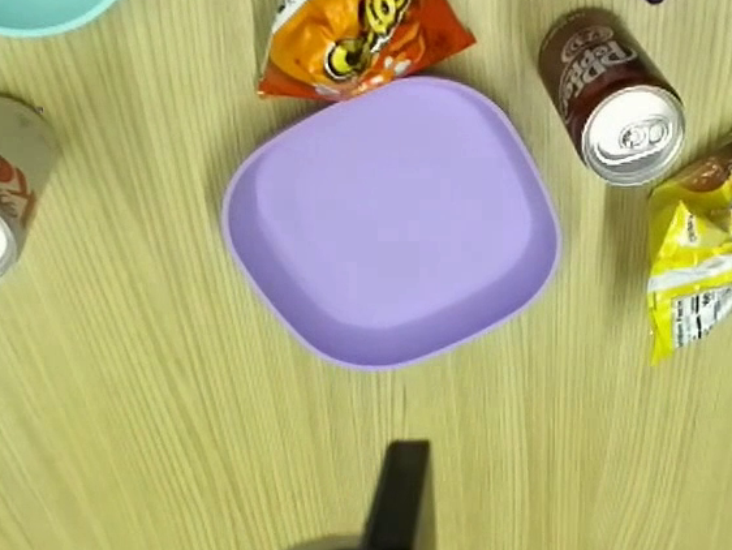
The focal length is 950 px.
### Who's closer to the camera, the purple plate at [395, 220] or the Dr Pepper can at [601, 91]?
Dr Pepper can

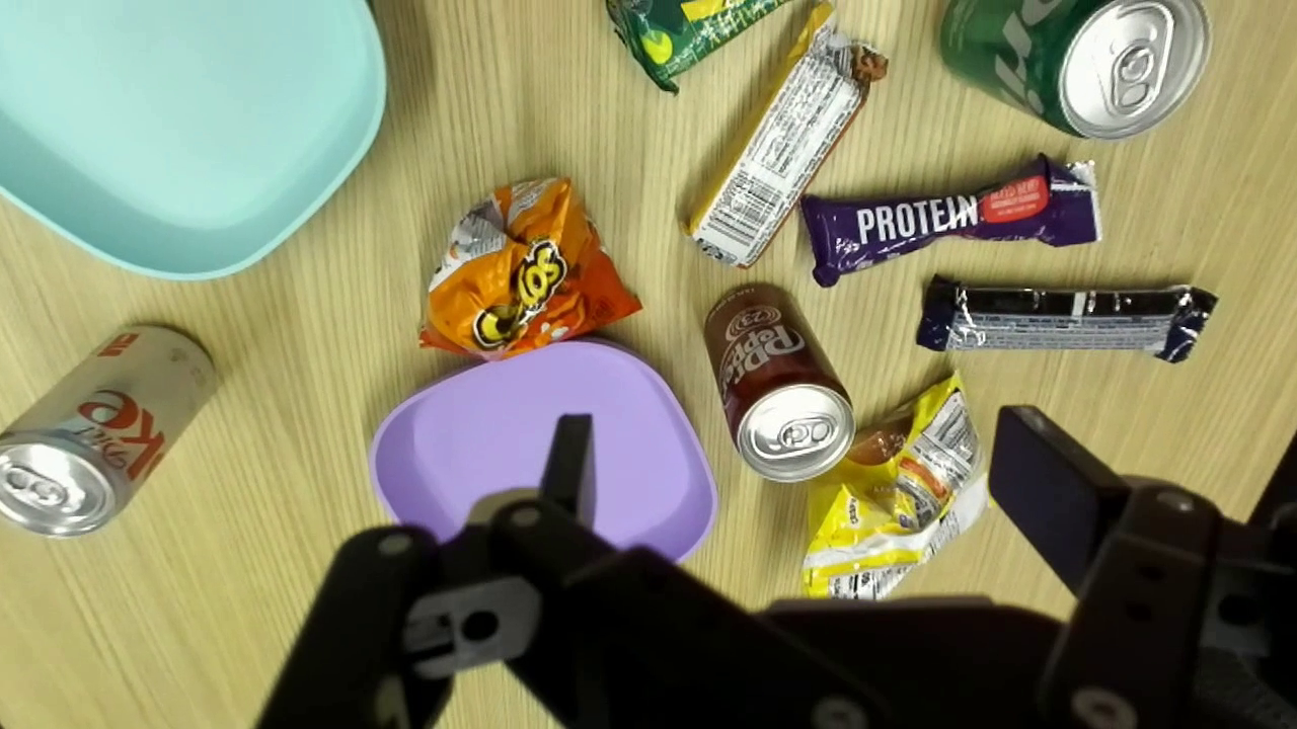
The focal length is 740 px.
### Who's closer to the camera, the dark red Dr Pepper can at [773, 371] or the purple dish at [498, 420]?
dark red Dr Pepper can

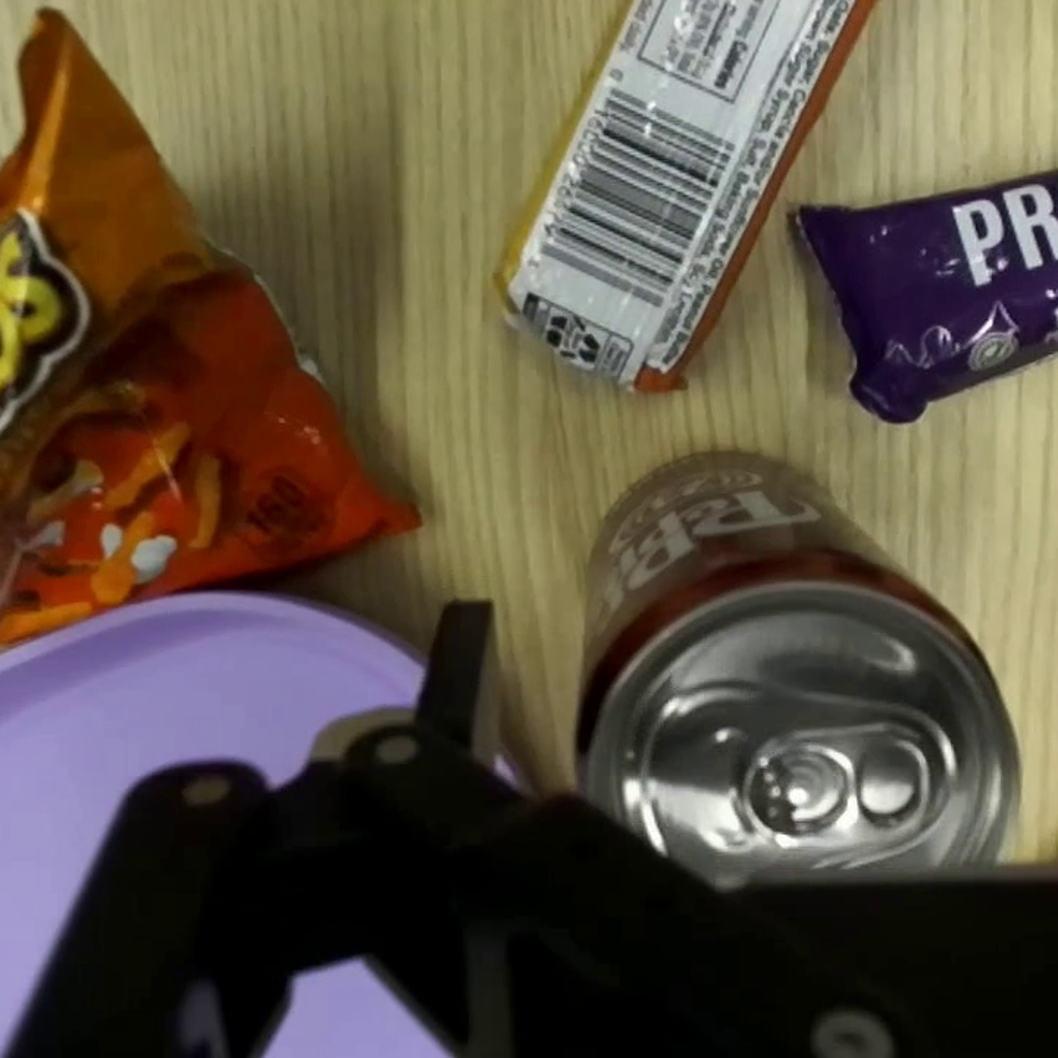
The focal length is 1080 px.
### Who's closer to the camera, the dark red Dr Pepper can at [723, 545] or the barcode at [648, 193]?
dark red Dr Pepper can

